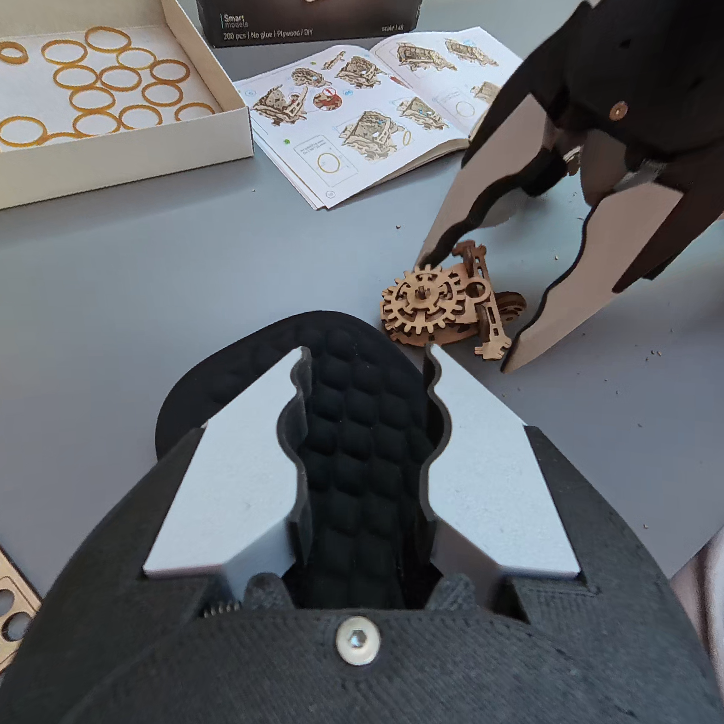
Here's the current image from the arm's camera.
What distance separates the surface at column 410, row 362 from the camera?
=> Maybe 19.3 centimeters.
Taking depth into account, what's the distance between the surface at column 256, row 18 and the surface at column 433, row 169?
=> Around 19.2 centimeters, point to point.
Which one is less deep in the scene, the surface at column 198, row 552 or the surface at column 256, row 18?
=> That's the surface at column 198, row 552.
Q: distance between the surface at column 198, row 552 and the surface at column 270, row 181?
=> Best guess: 25.4 centimeters.
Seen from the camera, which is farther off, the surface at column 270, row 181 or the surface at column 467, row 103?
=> Looks like the surface at column 467, row 103.
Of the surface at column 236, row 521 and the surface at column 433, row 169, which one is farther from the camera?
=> The surface at column 433, row 169 is the more distant one.
